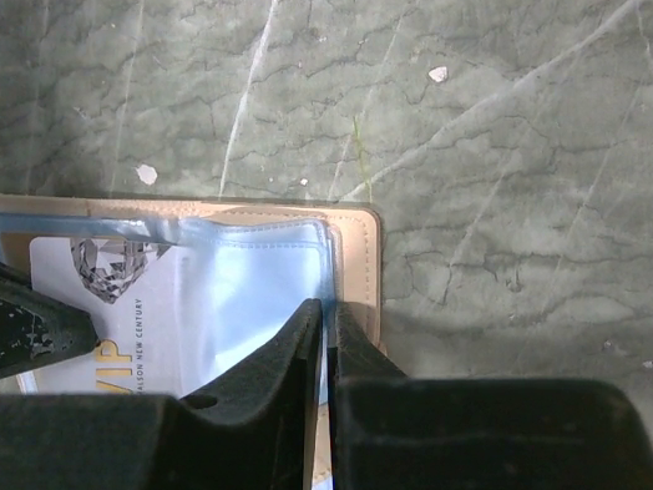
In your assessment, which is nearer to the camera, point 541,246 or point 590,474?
point 590,474

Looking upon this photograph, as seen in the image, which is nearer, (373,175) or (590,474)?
(590,474)

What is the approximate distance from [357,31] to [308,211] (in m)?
0.051

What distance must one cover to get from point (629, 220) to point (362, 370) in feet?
0.267

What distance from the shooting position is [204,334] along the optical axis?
0.167m

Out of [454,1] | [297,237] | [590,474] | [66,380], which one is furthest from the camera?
[66,380]

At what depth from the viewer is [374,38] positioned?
12.7 cm

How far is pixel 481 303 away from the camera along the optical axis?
13.8 centimetres

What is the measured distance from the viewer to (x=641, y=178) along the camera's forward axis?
0.116 metres

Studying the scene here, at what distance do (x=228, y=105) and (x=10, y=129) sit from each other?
89 millimetres

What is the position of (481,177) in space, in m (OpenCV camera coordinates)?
(0.041, -0.018, 0.128)

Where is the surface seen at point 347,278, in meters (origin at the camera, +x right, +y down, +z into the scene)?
(0.006, 0.010, 0.148)

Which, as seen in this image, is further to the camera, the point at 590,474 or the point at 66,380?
the point at 66,380

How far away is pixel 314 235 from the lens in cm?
14.7

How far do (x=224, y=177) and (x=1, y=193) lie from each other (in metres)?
0.097

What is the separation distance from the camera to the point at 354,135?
0.137 metres

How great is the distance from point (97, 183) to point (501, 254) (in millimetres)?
135

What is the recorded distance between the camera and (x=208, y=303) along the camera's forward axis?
164 mm

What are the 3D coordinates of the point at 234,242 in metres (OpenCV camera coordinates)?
(-0.029, -0.001, 0.155)

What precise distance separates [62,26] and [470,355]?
16.3cm

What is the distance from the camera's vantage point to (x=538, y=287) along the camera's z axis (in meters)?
0.132

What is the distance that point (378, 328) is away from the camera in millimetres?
150

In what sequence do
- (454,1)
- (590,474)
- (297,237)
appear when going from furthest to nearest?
(297,237) → (454,1) → (590,474)
